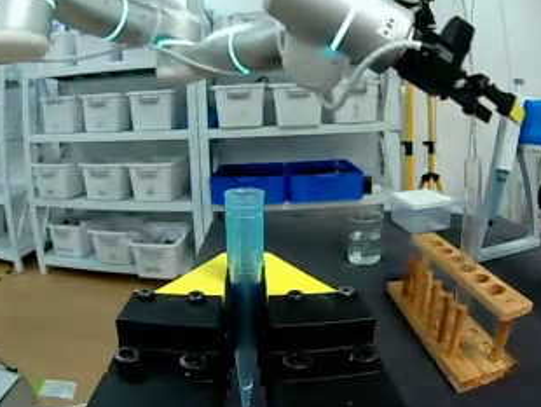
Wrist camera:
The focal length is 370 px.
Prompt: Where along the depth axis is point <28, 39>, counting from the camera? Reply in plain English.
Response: 0.43 m.

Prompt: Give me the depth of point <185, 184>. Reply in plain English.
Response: 2.32 m or so.

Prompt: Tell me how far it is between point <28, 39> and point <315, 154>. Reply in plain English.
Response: Looks like 2.26 m.

